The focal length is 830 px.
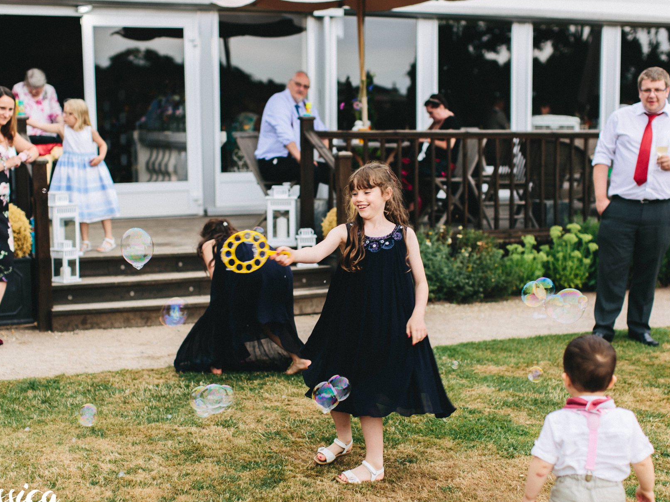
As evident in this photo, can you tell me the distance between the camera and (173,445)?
172 inches

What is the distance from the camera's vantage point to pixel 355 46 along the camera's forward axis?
11.5 m

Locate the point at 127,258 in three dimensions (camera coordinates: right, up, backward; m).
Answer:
(-1.25, -0.04, -5.03)

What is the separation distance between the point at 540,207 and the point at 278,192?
3.13 metres

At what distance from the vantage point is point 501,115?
40.7 feet

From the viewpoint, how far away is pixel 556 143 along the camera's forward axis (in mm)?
9324

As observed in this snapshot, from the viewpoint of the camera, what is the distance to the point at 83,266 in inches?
306

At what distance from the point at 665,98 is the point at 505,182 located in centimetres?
383

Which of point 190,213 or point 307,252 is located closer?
point 307,252

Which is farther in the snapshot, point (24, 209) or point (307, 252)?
point (24, 209)

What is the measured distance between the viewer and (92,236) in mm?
9391

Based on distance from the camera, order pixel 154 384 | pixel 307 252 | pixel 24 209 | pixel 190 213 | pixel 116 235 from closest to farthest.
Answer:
pixel 307 252, pixel 154 384, pixel 24 209, pixel 116 235, pixel 190 213

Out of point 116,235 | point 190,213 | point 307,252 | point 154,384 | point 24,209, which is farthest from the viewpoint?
point 190,213

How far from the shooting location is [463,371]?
18.8 feet

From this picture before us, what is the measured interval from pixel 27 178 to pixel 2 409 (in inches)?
123

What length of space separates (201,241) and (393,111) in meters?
6.71

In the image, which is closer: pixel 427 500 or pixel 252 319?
pixel 427 500

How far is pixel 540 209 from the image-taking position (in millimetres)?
9459

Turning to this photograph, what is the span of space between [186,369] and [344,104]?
624 centimetres

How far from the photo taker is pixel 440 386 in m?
3.95

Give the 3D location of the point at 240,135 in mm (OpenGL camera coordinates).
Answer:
(-1025, 1254, -9043)

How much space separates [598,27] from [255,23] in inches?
213

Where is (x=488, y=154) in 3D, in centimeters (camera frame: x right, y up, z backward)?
(205, 129, -1113)
